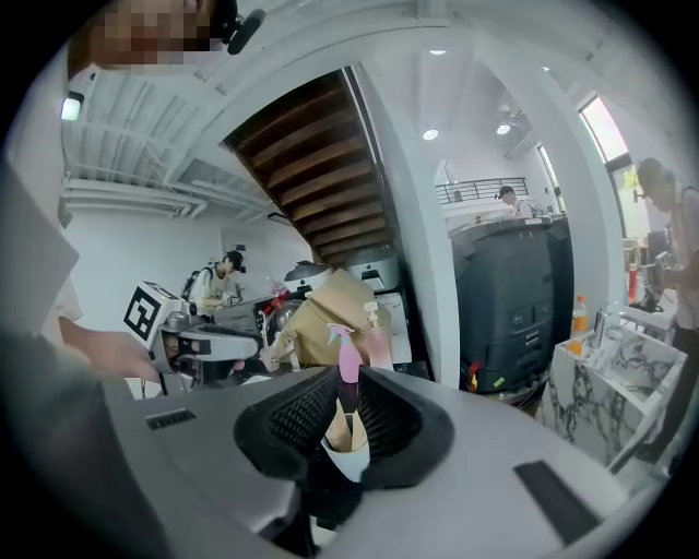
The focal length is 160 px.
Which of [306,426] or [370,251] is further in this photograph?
[370,251]

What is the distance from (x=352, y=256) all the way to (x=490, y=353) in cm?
138.3

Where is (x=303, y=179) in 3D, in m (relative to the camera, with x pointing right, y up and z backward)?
(-0.540, 1.162, -1.650)

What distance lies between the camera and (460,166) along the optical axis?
371.8 centimetres

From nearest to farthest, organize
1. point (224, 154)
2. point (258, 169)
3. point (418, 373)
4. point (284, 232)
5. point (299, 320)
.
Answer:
point (418, 373)
point (299, 320)
point (224, 154)
point (258, 169)
point (284, 232)

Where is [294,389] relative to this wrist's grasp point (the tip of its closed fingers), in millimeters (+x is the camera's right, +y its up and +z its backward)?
(-21, -1, 35)

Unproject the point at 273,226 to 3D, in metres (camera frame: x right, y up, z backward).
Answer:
(-1.601, 1.151, -3.133)

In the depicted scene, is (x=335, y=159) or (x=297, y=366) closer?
(x=297, y=366)

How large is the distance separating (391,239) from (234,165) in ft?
7.32

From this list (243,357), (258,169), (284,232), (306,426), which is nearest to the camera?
(306,426)

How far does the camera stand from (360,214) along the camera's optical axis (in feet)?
6.64

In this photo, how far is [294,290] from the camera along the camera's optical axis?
1.63m

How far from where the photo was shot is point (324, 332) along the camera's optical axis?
1.998 ft

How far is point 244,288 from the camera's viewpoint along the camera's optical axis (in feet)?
8.39

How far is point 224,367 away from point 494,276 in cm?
100.7

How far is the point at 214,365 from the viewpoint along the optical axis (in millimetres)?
180

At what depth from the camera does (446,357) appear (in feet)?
2.32

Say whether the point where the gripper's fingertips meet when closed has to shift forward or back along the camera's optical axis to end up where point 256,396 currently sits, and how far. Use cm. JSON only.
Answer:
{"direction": "back", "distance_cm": 5.0}

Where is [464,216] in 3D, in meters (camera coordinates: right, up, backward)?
(3.364, 1.931, -4.106)

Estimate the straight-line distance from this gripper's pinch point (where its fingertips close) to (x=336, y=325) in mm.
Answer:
440

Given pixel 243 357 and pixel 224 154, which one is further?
pixel 224 154

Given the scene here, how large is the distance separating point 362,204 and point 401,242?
2.660 feet

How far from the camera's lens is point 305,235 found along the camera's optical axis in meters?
2.30

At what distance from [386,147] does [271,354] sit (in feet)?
5.44

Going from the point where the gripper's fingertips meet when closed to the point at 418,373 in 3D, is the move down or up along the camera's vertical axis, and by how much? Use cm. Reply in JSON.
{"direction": "down", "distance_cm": 24.8}

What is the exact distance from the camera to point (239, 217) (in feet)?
8.08

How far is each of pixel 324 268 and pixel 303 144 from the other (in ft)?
4.20
